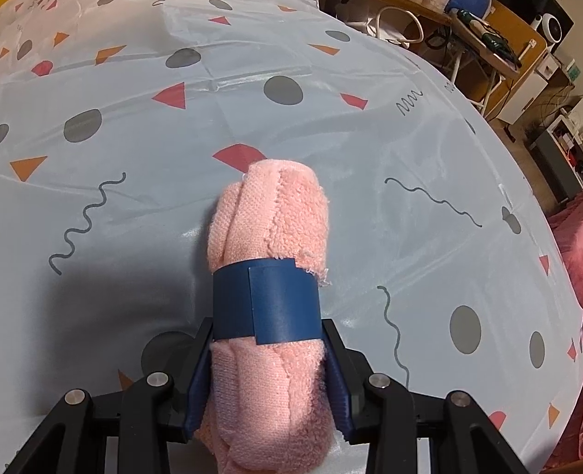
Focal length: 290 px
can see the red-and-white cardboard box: No
patterned tablecloth position in the image: <88, 186>
straight-line distance pixel <289, 277> to pixel <445, 65>: 65.8 inches
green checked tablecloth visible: No
